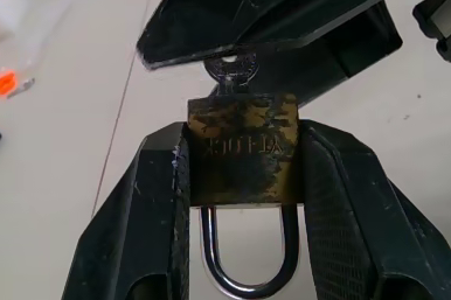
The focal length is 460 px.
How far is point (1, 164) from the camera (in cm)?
37.6
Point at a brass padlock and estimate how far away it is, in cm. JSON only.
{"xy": [244, 133], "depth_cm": 9.4}
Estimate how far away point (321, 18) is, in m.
0.08
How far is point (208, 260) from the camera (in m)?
0.10
